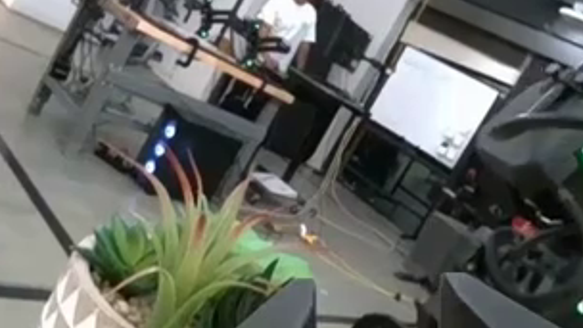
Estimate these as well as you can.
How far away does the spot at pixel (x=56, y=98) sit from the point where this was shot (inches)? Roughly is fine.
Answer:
Roughly 170 inches.
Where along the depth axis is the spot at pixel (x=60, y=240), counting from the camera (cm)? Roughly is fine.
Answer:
Roughly 258 centimetres.
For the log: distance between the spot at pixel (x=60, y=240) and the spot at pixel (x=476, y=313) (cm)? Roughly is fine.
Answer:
Roughly 270 centimetres.
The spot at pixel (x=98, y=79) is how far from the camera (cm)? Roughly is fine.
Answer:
Roughly 362 centimetres.
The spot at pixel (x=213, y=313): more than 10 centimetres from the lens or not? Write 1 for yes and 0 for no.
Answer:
1
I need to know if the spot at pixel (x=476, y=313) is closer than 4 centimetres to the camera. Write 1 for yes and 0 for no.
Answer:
0
